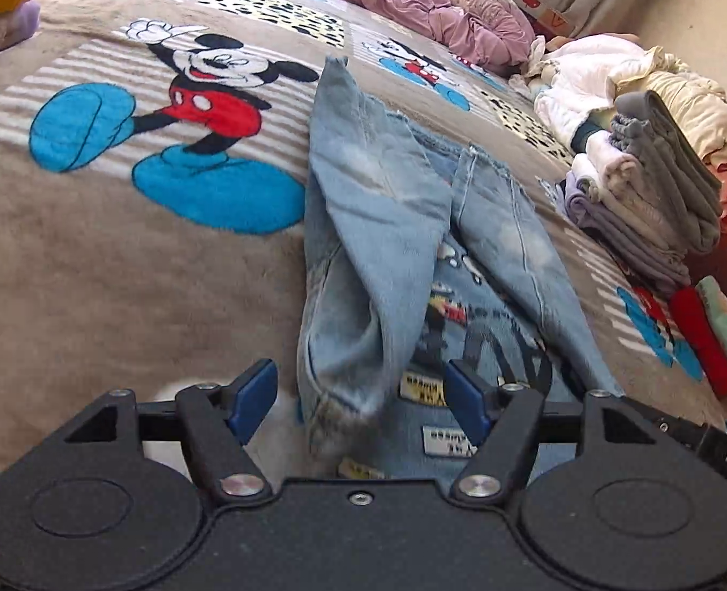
(1) Let me know the depth of point (442,27). Use inches. No need to be exact.
Solution: 44 in
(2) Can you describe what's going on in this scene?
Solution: A black gripper with two blue-tipped fingers is positioned over a light blue denim garment lying on a brown, cartoon-patterned blanket. Piles of folded clothes or linens in grey, white, pink and other colours sit towards the upper right, with more pink fabric at the top.
(3) How far away from the viewer does the blanket near (107,273) sit? Use inches. No need to be exact.
Solution: 6 in
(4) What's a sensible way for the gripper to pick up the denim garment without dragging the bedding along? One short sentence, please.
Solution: Pinch only a raised fold of the denim and lift it gently straight up before moving it sideways.
(5) Okay, point (45,409) versus point (279,237): which one's closer to the camera?
Solution: point (45,409)
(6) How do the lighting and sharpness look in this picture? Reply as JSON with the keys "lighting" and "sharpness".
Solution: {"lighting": "bright enough to see everything clearly", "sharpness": "somewhat soft, with some blur on the lower part of the denim"}
(7) Depth of the point near (376,230) from the viewer? Use inches. No need to be exact.
Solution: 8 in
